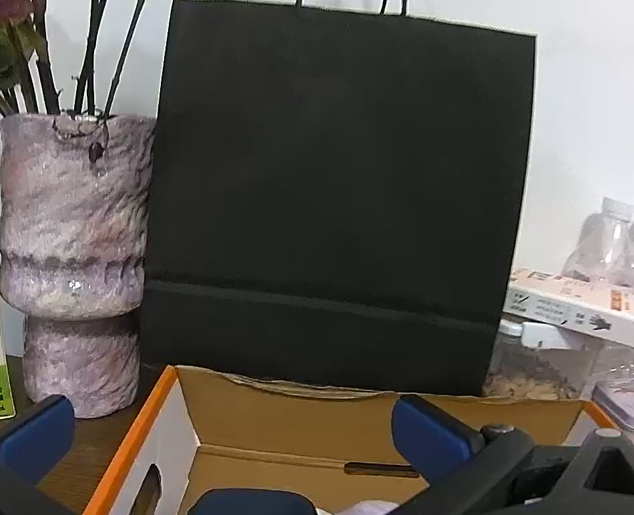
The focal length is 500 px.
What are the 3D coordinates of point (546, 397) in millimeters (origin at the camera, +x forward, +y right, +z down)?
(358, 187, 108)

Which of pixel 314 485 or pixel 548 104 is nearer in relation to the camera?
pixel 314 485

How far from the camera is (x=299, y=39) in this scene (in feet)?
0.995

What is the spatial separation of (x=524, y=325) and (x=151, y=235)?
10.76 inches

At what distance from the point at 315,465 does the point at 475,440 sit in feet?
0.885

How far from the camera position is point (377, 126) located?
1.025 feet

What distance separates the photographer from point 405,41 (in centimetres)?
30.0

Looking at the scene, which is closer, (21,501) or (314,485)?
(21,501)

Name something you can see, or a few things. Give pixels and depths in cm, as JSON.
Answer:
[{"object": "black paper bag", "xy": [337, 198], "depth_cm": 32.2}, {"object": "open cardboard box", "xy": [270, 412], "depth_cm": 33.6}]

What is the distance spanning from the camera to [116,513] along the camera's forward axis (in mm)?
194

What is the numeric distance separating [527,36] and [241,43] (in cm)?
19.0

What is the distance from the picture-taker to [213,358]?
1.115ft

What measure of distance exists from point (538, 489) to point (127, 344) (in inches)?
13.64

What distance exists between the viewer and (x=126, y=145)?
319mm

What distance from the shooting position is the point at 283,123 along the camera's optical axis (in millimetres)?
313

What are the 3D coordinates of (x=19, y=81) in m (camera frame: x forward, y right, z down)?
(0.289, -0.204, -0.128)

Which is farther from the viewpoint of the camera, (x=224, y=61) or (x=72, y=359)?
(x=72, y=359)

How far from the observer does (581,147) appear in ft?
1.399
